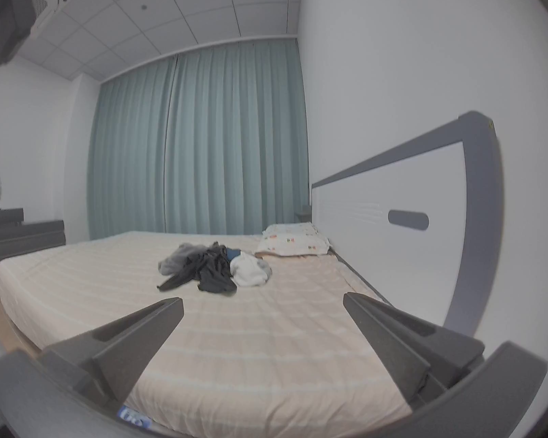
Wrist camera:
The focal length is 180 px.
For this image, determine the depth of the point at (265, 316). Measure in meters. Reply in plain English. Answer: It's about 0.46 m away.
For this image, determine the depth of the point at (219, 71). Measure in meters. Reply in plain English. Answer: It's about 1.73 m away.
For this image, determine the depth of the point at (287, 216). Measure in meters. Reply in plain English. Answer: It's about 2.00 m away.
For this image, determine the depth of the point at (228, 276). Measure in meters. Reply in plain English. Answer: It's about 0.69 m away.
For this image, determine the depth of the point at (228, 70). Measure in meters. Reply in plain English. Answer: It's about 1.73 m away.
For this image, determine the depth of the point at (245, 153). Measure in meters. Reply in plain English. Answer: It's about 1.85 m away.
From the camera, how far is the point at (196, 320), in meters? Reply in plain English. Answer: Around 0.42 m.
